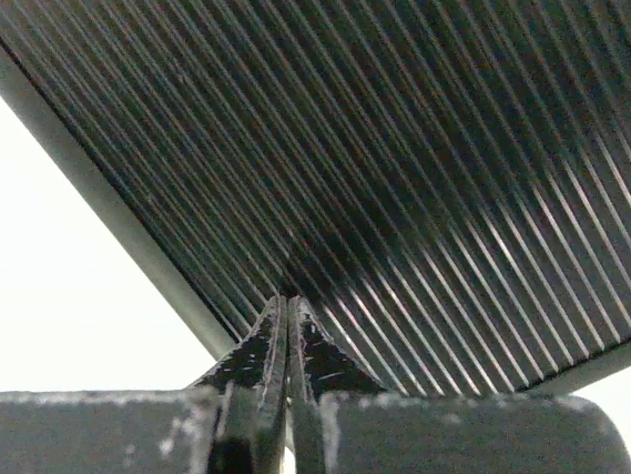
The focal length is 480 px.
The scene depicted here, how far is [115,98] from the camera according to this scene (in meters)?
0.14

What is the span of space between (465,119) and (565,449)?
11.3cm

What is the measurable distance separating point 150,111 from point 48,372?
0.19 meters

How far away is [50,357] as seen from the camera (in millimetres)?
248

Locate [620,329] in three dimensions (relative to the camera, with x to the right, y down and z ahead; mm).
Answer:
(95, 29, 152)

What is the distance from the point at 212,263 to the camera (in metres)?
0.15

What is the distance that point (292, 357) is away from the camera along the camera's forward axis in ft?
0.31

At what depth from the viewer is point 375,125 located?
133 mm

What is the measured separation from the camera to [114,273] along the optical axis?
8.99 inches

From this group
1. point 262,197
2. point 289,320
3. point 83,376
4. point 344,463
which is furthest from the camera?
point 83,376

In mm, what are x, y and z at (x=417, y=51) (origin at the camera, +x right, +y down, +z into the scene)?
(26, -48, 126)

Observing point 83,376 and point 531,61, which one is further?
point 83,376

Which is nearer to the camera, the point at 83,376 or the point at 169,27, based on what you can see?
the point at 169,27

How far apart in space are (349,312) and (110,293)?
0.14 metres

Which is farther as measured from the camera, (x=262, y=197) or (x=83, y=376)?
(x=83, y=376)

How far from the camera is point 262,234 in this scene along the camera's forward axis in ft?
0.48

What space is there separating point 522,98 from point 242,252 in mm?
90

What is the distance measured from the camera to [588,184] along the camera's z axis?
13.5cm

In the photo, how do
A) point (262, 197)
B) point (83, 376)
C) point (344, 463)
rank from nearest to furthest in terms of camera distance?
1. point (344, 463)
2. point (262, 197)
3. point (83, 376)

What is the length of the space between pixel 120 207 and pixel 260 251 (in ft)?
0.15

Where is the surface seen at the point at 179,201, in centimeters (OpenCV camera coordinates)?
(-4.2, -1.1, 14.4)

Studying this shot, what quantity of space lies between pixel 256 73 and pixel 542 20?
0.07 m

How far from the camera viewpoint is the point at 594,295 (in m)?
0.15
